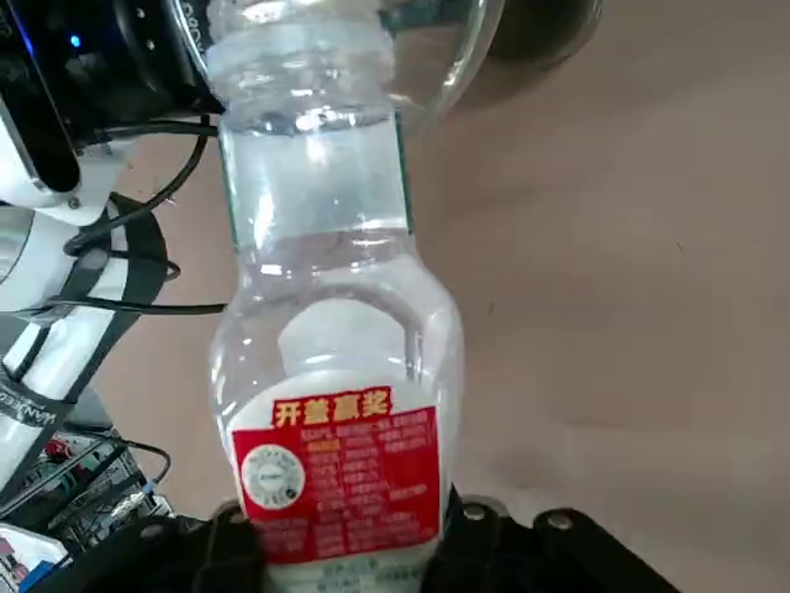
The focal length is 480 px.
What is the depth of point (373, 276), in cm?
10.2
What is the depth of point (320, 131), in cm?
9.9
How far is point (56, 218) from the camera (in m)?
0.24
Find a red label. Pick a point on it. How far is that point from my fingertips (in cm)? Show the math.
Where the fingertips would meet: at (370, 466), depth ≈ 15.6 cm
Red label: at (341, 481), depth ≈ 9.2 cm
Forward = object depth − fingertip depth = 9.2 − 15.6 = -6.4 cm
Right of the fingertips ≈ -0.2 cm
Down from the fingertips ≈ -1.9 cm
Distance = √(forward² + right² + down²) = √((-6.4)² + (-0.2)² + (-1.9)²) = 6.7 cm
